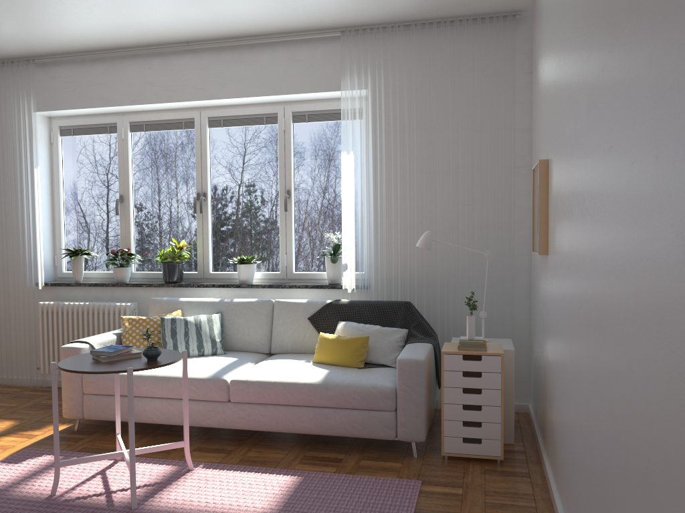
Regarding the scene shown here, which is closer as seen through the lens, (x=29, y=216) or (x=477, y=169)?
(x=477, y=169)

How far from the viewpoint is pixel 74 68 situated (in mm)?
5131

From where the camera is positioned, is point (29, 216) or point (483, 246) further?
point (29, 216)

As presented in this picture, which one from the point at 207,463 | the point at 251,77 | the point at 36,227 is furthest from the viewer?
the point at 36,227

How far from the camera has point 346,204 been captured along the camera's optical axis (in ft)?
15.0

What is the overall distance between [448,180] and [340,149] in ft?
3.30

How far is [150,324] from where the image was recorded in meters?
4.39

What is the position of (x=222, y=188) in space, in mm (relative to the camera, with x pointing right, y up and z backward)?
(-1041, 685, -5144)

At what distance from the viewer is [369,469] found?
10.9ft

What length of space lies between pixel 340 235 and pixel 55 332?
2.56 metres

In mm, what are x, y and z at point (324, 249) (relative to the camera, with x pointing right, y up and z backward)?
(-148, 145, -4957)

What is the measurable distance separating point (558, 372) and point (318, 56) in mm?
3075

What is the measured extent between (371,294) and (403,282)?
10.4 inches

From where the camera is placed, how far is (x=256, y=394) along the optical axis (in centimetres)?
365

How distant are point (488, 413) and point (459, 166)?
1852mm

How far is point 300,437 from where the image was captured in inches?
153

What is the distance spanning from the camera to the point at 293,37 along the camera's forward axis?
459 cm

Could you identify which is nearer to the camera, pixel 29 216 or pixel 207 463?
pixel 207 463

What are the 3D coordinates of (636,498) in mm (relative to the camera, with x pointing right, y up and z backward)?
(688, -543, -1387)

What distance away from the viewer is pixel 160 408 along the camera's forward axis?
381 cm

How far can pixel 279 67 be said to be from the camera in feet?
15.4

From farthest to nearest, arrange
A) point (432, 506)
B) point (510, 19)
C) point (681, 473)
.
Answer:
point (510, 19), point (432, 506), point (681, 473)

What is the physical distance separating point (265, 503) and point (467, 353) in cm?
137
